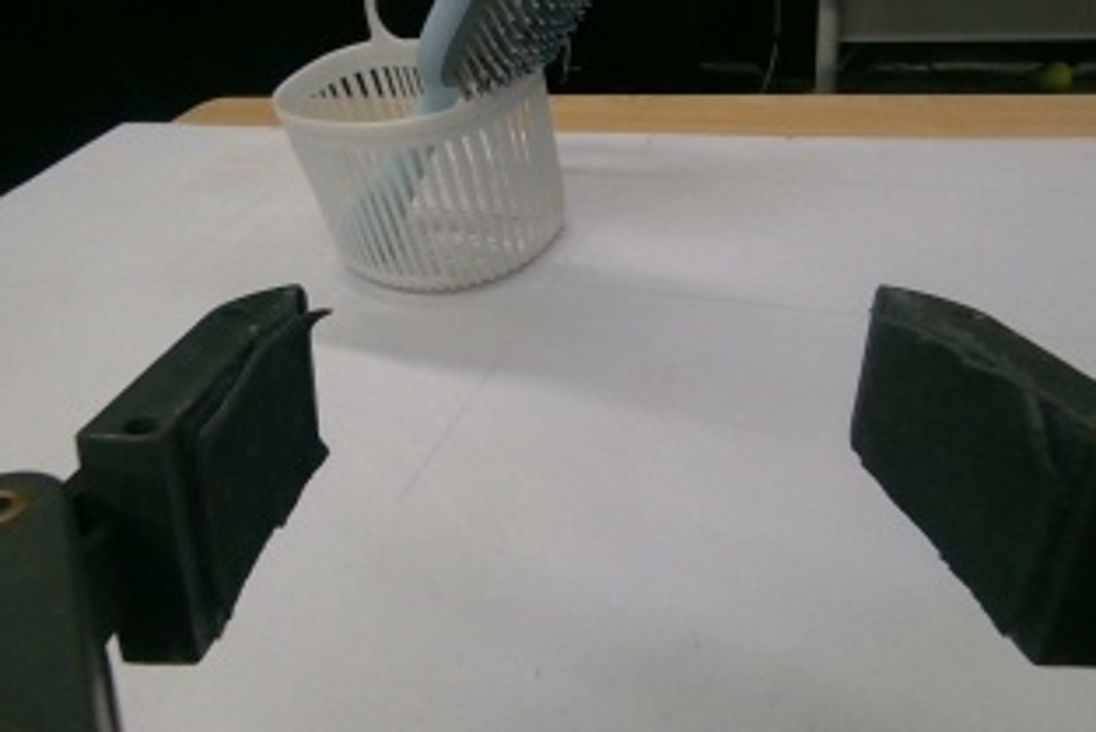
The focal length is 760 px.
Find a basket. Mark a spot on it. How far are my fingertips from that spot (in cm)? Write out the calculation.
Where the fingertips would meet: at (584, 355), depth ≈ 11.2 cm
Basket: at (435, 183), depth ≈ 32.9 cm
Forward = object depth - fingertip depth = 32.9 - 11.2 = 21.7 cm
Right of the fingertips ≈ -4.7 cm
Down from the fingertips ≈ -6.1 cm
Distance = sqrt(forward^2 + right^2 + down^2) = sqrt(21.7^2 + (-4.7)^2 + (-6.1)^2) = 23.0 cm
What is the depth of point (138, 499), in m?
0.067
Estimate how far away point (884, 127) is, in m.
0.452
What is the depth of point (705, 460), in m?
0.259
